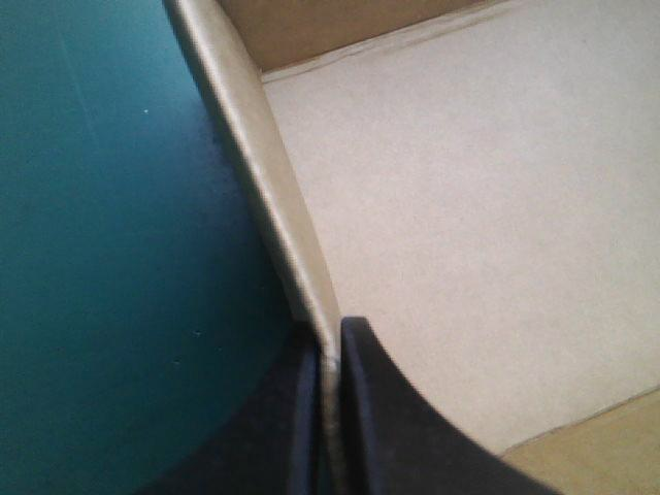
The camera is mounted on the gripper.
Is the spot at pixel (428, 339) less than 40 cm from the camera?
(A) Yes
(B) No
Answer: A
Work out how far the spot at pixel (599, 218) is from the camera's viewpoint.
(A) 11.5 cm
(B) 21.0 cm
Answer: B
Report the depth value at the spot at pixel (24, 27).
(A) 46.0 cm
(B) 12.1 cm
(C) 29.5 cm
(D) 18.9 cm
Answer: D
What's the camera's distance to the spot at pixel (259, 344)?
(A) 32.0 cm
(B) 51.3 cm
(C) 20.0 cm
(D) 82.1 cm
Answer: C
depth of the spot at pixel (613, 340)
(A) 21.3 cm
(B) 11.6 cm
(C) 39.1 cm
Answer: A
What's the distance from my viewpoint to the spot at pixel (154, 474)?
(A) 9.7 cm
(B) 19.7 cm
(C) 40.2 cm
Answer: B
